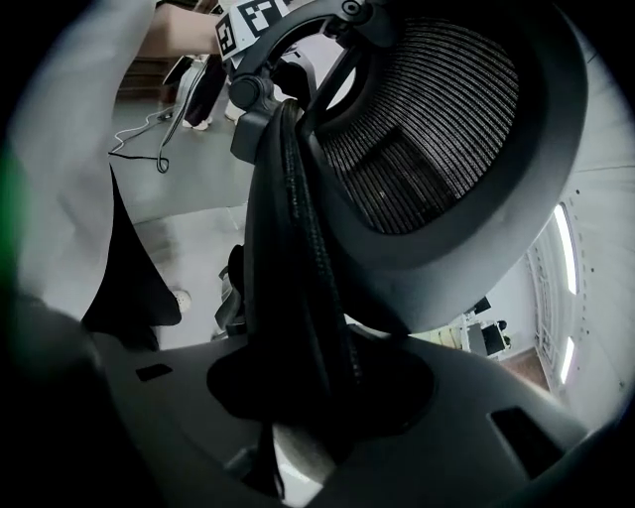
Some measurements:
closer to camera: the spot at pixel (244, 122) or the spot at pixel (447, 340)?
the spot at pixel (244, 122)

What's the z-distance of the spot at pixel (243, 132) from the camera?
17.8 cm

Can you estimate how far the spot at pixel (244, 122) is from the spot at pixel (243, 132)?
1.5 cm

